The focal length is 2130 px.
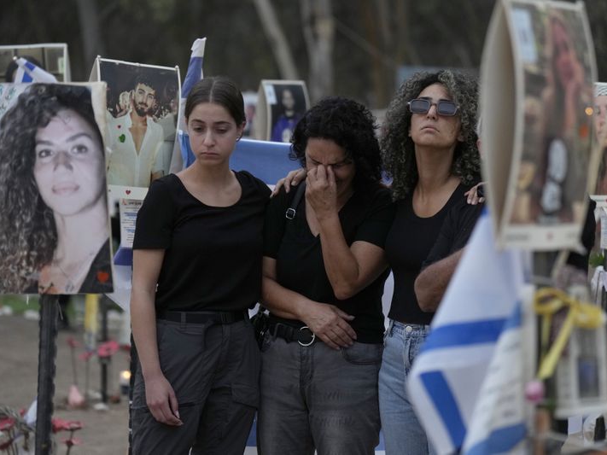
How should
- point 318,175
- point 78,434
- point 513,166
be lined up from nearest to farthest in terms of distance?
point 513,166
point 318,175
point 78,434

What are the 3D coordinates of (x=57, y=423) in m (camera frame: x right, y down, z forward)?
(-1.09, 0.87, 9.47)

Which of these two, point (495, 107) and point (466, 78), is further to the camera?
point (466, 78)

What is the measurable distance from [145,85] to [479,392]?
12.6 ft

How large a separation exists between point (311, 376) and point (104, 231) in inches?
36.4

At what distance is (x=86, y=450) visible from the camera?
12.5 metres

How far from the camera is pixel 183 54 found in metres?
56.1

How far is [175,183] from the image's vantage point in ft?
21.9

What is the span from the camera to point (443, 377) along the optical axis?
4538 millimetres

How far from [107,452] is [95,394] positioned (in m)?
3.10

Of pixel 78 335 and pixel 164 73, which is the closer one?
pixel 164 73

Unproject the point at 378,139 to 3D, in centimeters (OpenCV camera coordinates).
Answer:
(25, -29, 710)

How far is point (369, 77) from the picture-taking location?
66.3 m

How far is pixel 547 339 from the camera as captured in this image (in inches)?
170

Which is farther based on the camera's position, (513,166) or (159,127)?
(159,127)

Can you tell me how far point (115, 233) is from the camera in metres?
15.7

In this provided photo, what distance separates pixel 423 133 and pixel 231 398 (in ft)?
3.49

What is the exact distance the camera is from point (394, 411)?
6.57m

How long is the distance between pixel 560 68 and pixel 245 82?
207 feet

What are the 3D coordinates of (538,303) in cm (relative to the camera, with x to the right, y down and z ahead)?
(48, 15, 430)

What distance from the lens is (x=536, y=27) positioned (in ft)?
13.8

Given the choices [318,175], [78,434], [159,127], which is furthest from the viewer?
[78,434]

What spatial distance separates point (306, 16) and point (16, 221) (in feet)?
110
